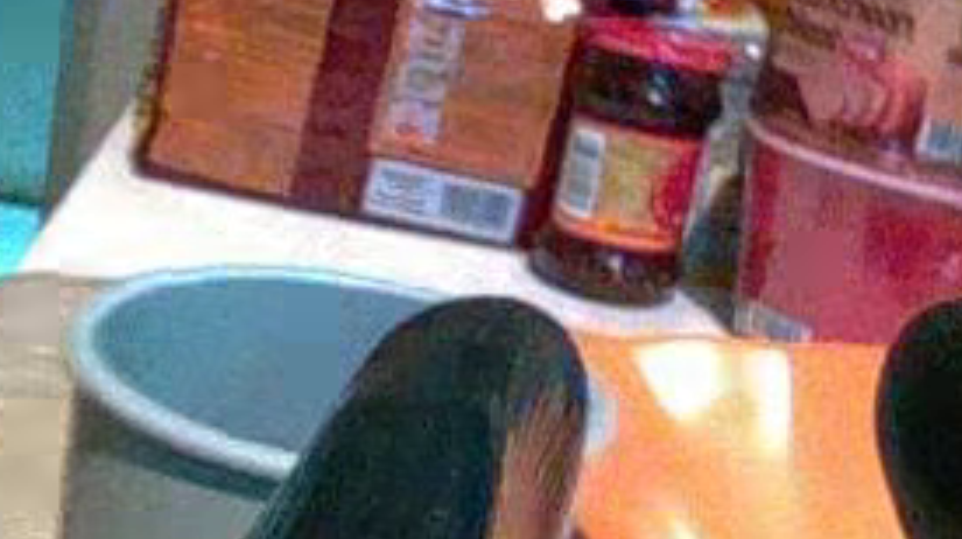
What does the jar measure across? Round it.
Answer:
Approx. 5 centimeters
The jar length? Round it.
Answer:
Approx. 11 centimeters
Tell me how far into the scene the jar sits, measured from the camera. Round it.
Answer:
Approx. 53 centimeters
